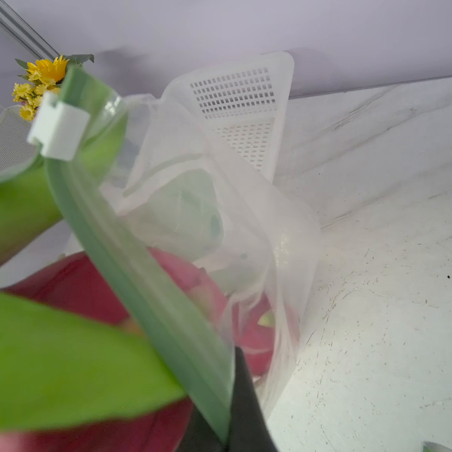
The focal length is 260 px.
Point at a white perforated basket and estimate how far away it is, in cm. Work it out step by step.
Pixel: (236, 94)
Endpoints: (218, 134), (283, 52)
Size in the image = √((283 − 218)² + (134 − 52)²) = 105 px
Physical size ≈ 19.2 cm
Distance from the camera = focal length × physical size / size in the image = 260 × 19.2 / 105 = 47.5 cm
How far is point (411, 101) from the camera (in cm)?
39.9
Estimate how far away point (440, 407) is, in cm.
26.8
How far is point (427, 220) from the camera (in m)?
0.333
